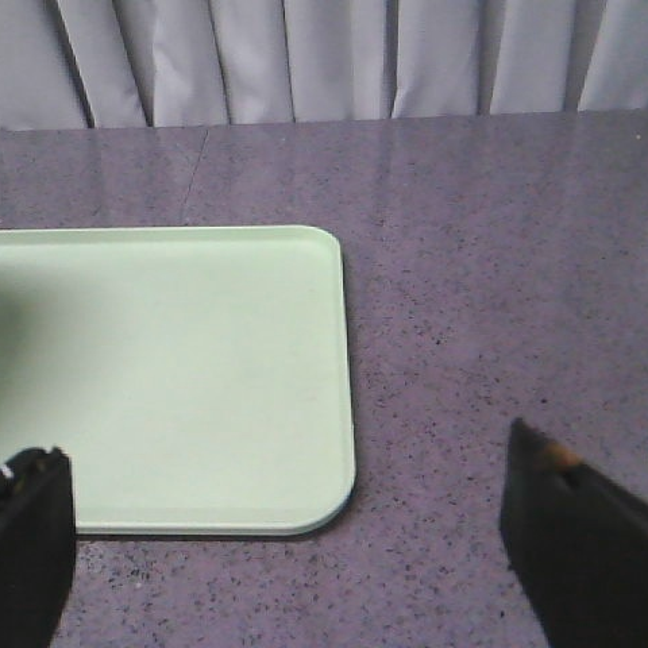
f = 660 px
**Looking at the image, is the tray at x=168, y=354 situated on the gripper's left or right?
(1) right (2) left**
(2) left

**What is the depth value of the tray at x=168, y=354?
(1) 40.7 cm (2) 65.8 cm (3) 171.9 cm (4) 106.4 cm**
(1) 40.7 cm

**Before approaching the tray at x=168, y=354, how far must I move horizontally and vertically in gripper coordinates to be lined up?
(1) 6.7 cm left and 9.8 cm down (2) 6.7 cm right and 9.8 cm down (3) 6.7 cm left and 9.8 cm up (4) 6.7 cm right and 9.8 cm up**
(1) 6.7 cm left and 9.8 cm down

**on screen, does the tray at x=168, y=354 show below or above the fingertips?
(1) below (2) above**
(2) above

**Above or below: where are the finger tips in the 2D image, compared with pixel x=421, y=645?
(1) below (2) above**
(2) above

